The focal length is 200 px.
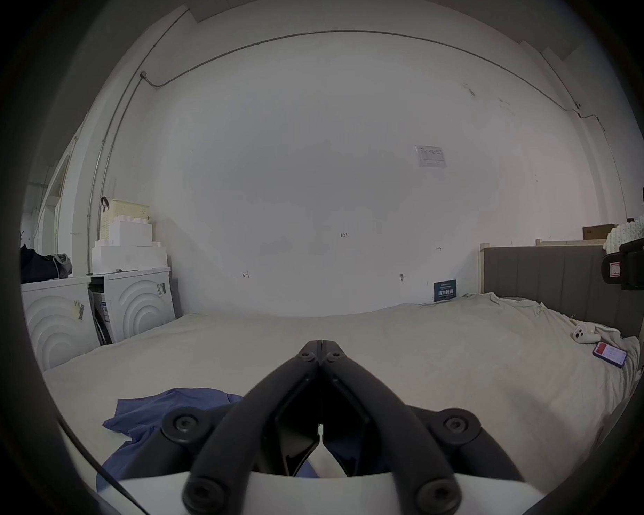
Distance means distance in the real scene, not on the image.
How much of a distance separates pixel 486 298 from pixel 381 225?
0.788 metres

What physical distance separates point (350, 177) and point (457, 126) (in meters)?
1.053

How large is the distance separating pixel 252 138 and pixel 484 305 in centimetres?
180.3

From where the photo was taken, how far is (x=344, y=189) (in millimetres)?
1173

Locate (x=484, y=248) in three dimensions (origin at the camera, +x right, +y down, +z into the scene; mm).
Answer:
(1082, -59, 1021)

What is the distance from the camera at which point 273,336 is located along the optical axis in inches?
32.63

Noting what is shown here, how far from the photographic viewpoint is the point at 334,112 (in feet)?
3.792

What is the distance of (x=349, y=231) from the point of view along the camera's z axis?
1.178 metres

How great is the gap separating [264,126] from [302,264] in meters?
1.035

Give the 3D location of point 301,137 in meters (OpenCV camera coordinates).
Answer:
(-0.139, -0.810, 1.177)

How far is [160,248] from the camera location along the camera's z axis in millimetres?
1142

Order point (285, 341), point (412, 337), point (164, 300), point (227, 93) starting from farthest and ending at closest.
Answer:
point (227, 93), point (164, 300), point (285, 341), point (412, 337)

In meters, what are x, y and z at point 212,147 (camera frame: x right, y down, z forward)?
(-0.851, -0.855, 1.219)

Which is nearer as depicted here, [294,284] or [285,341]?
[285,341]

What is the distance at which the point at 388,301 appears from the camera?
46.10 inches

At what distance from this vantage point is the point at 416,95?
1.108 meters

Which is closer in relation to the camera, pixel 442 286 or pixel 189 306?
pixel 442 286

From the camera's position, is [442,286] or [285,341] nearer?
[285,341]

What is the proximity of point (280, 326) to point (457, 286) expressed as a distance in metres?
1.159

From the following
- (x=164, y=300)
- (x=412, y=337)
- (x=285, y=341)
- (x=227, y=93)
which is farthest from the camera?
(x=227, y=93)

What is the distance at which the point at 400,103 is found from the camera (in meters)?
1.121

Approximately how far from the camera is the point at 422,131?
1.121 metres

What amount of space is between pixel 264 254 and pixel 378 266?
717 millimetres
